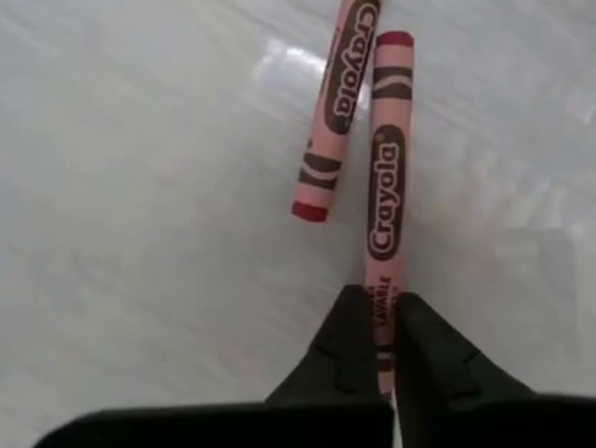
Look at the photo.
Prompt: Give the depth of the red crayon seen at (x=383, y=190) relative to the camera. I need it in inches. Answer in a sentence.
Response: From the lens, the red crayon seen at (x=383, y=190) is about 3.7 in away.

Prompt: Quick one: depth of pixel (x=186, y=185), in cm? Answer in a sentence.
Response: From the lens, pixel (x=186, y=185) is about 10.0 cm away.

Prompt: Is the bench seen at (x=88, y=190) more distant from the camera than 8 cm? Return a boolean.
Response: True

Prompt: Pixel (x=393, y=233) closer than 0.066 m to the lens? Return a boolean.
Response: False

